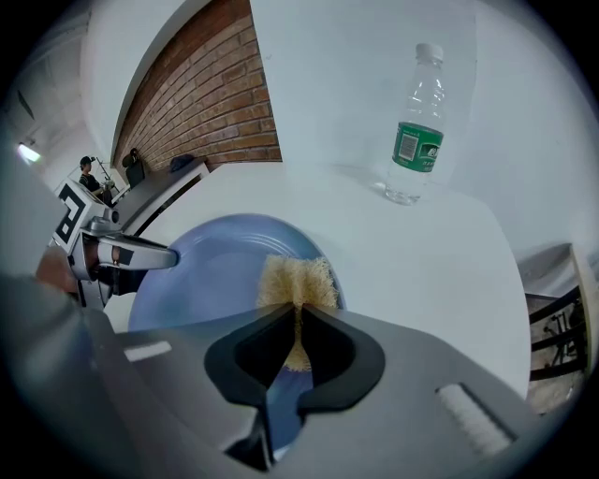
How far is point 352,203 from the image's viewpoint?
21.9 centimetres

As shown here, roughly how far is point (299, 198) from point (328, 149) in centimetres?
15.6

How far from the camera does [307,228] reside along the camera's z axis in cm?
19.9

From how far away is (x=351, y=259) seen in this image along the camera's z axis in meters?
0.158

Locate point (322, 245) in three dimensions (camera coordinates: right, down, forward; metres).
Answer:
(0.030, 0.017, 0.177)

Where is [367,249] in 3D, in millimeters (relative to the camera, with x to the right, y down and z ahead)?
(85, 21, 163)

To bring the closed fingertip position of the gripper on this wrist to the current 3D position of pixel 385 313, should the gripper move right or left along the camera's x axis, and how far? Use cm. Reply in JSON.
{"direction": "right", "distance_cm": 9.2}

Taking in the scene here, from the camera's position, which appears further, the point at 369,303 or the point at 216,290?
the point at 216,290

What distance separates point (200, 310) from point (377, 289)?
7.99 inches

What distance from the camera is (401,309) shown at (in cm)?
11.3

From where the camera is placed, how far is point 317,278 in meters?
0.115

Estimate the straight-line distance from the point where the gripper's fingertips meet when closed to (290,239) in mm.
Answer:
65

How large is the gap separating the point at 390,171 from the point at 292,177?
197mm

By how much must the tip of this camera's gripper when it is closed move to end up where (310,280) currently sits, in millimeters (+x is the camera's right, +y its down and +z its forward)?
(16, -13, 8)

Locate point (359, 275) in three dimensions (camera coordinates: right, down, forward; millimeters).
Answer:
(67, 48, 144)

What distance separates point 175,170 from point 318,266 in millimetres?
1056

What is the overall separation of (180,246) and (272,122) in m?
0.538

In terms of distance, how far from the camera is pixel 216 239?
0.181 m

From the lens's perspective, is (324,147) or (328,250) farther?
(324,147)

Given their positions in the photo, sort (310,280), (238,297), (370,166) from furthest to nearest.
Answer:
(370,166) > (238,297) > (310,280)

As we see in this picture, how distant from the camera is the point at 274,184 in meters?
0.292

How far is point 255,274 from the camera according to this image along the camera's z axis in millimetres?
156

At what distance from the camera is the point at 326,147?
293 mm

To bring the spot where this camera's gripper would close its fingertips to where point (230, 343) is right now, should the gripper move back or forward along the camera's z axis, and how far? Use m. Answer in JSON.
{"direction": "back", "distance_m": 0.059}

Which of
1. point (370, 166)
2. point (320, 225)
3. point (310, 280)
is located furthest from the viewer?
point (370, 166)

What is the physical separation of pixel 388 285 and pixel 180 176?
0.959 metres

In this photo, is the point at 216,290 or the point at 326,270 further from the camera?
the point at 216,290
